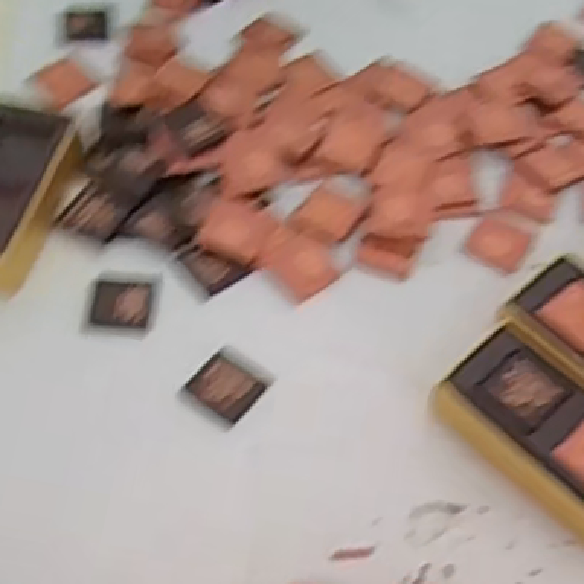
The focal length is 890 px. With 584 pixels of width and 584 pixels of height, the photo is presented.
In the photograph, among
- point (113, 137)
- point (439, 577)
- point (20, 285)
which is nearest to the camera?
point (439, 577)

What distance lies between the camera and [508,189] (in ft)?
1.78

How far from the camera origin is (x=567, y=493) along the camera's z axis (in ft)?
1.30

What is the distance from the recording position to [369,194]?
1.760 feet

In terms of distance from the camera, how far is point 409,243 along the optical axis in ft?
1.69

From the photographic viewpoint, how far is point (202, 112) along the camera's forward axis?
0.57m

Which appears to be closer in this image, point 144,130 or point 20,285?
point 20,285

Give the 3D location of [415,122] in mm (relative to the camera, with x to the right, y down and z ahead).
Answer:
(78, -107, 564)

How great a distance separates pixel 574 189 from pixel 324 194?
0.16 m

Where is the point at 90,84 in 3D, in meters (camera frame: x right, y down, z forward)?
(-0.131, -0.136, 0.604)

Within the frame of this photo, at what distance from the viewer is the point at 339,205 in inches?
20.95

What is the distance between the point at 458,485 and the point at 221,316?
15.6cm

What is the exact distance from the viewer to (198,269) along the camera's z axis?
1.651 ft

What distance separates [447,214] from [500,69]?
14.2cm

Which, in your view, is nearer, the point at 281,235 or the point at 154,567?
the point at 154,567

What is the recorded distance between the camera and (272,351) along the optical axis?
1.558 feet

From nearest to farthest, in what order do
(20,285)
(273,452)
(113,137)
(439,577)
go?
(439,577)
(273,452)
(20,285)
(113,137)

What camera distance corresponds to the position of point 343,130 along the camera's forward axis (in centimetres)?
55.7

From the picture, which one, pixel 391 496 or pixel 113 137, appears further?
pixel 113 137

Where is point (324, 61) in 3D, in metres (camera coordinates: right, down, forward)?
(0.022, -0.155, 0.608)

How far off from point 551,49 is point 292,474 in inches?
14.42

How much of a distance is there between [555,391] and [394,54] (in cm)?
28.9

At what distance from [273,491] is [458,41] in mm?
355
